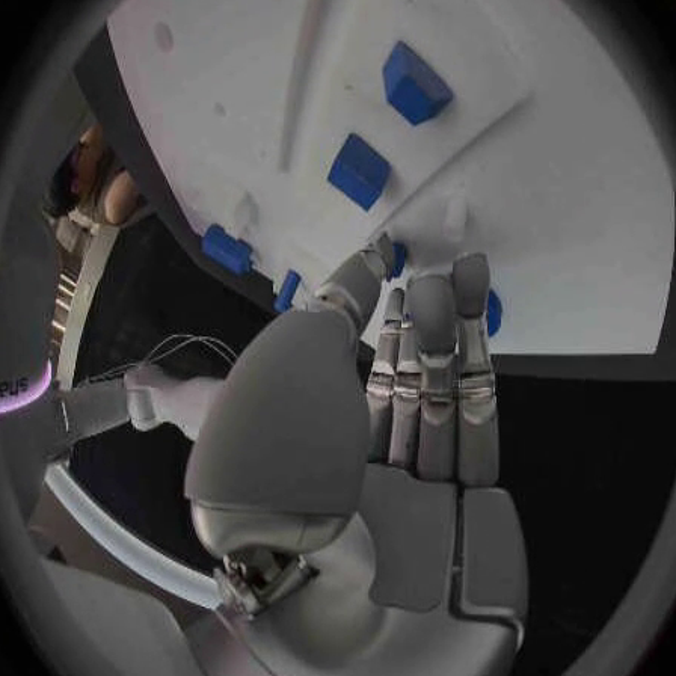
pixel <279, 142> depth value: 9cm
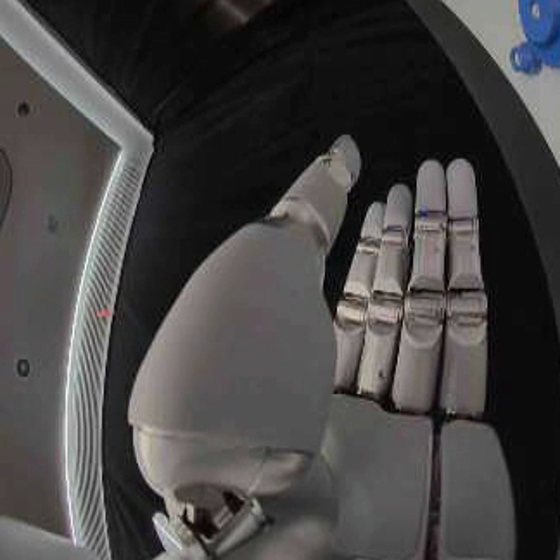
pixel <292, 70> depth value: 87cm
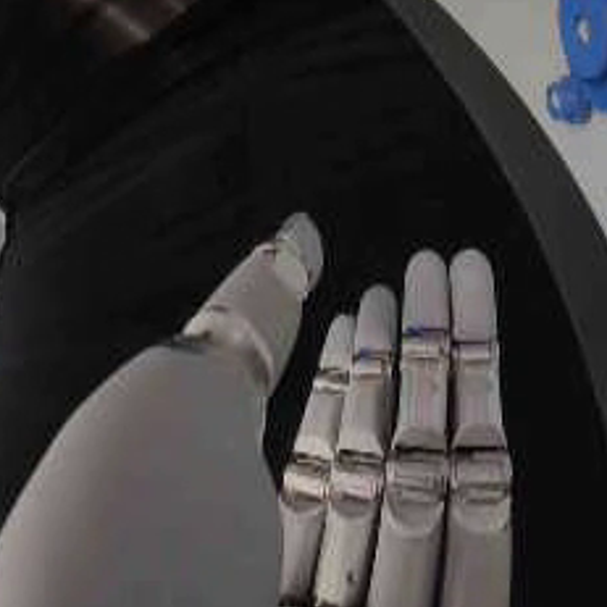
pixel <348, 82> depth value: 89cm
